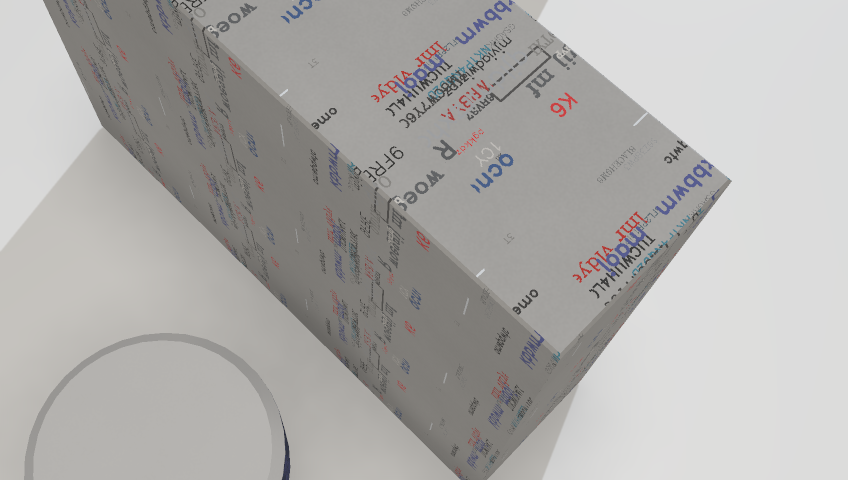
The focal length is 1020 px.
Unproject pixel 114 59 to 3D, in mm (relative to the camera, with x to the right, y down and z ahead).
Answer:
(-98, -57, 321)

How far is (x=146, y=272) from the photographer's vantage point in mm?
394

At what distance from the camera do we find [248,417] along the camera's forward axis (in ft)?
1.113

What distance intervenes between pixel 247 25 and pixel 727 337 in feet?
0.798

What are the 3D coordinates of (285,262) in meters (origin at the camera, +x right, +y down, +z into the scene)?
(-0.046, 0.007, 0.338)

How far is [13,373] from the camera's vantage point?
0.376 metres

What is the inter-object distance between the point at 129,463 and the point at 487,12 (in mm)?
191

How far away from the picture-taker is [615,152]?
0.754 ft

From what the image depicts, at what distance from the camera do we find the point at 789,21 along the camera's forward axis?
1.506 feet

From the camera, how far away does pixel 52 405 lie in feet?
1.105

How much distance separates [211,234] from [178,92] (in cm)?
11.9

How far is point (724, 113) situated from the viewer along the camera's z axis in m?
0.438

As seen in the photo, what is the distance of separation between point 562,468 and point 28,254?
0.220 m

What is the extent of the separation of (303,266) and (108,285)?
108 millimetres

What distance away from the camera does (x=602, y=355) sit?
1.285ft

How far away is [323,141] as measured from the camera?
22.7cm

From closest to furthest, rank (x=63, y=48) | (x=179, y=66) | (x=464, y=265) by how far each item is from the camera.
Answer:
(x=464, y=265)
(x=179, y=66)
(x=63, y=48)

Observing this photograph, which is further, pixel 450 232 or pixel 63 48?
pixel 63 48

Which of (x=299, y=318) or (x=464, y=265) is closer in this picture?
(x=464, y=265)

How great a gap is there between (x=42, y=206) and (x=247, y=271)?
3.40 inches

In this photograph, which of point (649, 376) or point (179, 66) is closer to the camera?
point (179, 66)

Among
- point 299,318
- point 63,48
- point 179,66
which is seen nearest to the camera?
point 179,66

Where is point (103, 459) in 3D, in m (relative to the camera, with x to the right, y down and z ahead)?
(-0.105, 0.072, 0.331)
